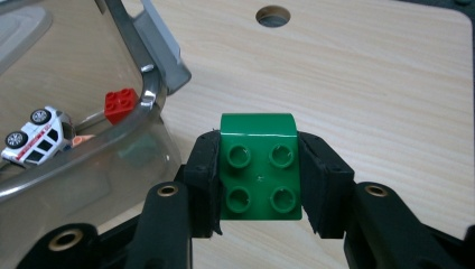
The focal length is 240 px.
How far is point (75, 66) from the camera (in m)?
0.242
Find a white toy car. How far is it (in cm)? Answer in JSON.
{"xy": [35, 135], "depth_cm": 22.8}
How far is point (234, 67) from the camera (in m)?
0.309
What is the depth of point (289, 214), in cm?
9.4
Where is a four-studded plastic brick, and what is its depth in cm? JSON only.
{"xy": [258, 165], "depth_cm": 9.5}
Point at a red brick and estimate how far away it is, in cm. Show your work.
Position in the image: (120, 104)
Endpoints: (105, 116), (132, 89)
Size in pixels = √((132 - 105)² + (116 - 89)²) = 38 px
Real size ≈ 4.1 cm
Distance = focal length · real size / size in pixels = 240 · 4.1 / 38 = 25.9 cm
